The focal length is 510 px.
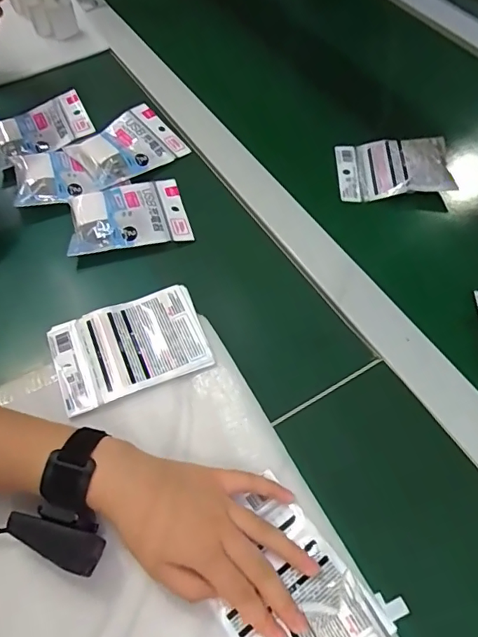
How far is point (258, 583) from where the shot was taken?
361 millimetres

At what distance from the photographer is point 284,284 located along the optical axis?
2.242 ft

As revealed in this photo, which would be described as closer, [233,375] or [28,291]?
[233,375]

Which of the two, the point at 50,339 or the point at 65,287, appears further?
the point at 65,287

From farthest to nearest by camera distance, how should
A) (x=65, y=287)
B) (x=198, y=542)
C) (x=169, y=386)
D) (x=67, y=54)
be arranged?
(x=67, y=54)
(x=65, y=287)
(x=169, y=386)
(x=198, y=542)

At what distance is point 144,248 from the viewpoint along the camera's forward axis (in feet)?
1.806

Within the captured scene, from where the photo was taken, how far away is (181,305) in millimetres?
507

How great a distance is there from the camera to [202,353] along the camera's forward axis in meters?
0.479

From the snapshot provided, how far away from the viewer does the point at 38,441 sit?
1.276 ft

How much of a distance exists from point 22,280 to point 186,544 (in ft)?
1.335

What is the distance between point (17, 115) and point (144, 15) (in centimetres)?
59.0

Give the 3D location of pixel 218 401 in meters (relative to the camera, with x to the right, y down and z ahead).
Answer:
(-0.020, 0.074, 0.459)

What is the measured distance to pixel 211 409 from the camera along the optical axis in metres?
0.455

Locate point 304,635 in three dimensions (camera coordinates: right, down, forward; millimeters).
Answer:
(46, 225, 367)

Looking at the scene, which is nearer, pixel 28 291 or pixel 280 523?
pixel 280 523

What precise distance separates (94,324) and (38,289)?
0.602 feet

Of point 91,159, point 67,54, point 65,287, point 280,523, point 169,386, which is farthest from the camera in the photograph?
point 67,54

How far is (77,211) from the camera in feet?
1.927

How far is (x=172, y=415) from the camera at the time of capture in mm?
449

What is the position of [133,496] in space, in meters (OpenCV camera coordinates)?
(-0.076, 0.127, 0.362)

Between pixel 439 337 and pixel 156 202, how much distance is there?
337 millimetres

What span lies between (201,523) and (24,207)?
1.340 feet

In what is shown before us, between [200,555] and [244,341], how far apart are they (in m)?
0.414
